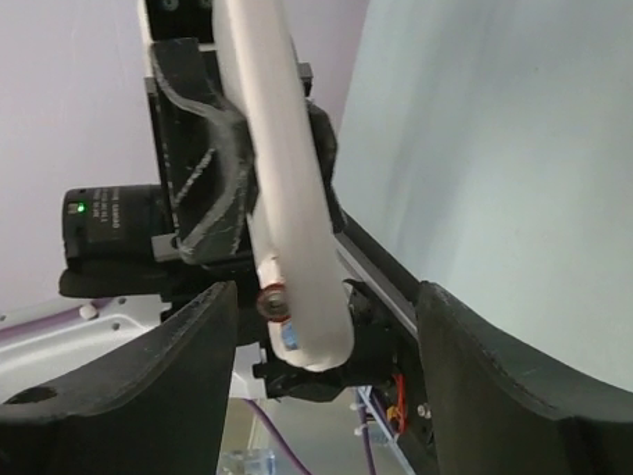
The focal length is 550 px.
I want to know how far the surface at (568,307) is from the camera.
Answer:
Around 36.8 centimetres.
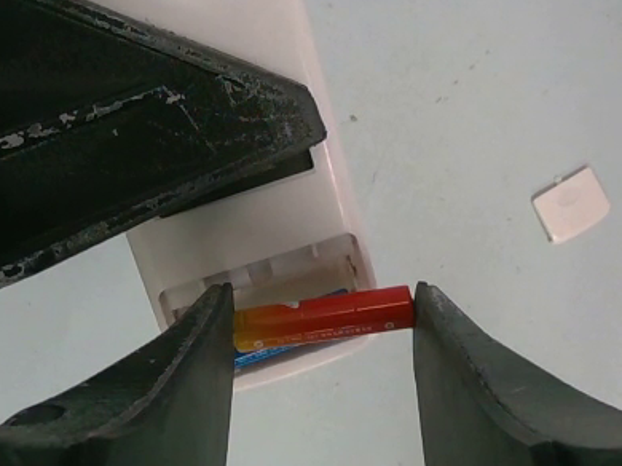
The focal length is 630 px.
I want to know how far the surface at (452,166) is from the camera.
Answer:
Around 38.1 centimetres.
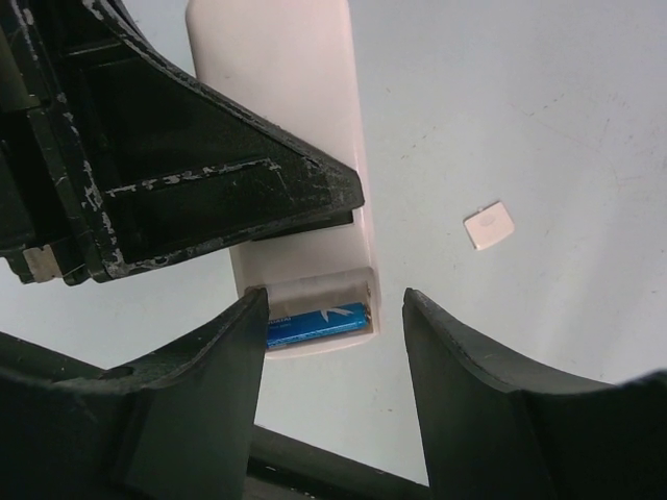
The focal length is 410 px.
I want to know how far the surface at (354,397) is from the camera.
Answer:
Around 38.4 centimetres.
